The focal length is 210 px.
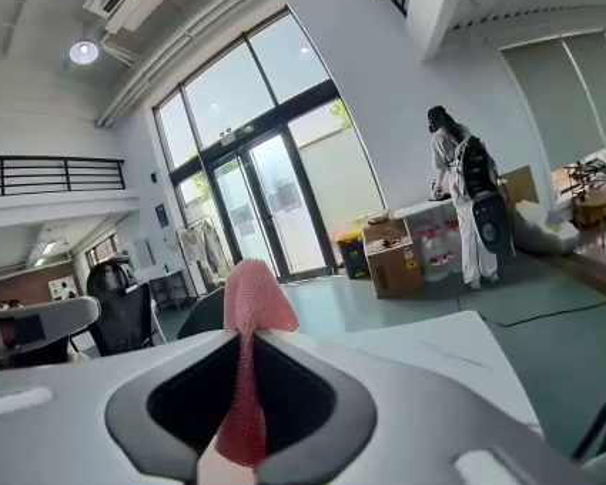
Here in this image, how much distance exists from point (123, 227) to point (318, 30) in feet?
18.580

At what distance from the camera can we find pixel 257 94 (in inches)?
117.51

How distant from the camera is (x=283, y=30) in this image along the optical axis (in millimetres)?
2607

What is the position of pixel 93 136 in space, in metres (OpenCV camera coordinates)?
(-4.551, -2.380, 3.045)

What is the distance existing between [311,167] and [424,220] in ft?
5.403

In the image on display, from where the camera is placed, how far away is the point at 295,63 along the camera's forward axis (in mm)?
2722

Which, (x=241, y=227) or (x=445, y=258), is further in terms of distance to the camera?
(x=241, y=227)

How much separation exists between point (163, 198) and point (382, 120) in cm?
389.7

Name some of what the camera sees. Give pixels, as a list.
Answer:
- cloth [251,303]

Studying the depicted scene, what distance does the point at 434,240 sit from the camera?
2083 millimetres

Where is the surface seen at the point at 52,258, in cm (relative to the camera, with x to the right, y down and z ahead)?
(-750.5, 70.3, 387.2)

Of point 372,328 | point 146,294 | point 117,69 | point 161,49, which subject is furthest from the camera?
point 117,69

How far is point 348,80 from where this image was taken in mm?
2427

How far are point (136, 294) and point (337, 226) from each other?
2.641m

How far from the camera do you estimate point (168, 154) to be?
3651 mm

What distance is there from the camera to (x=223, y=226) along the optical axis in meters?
3.578

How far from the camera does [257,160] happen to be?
10.662 feet

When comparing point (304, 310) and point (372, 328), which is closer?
point (372, 328)
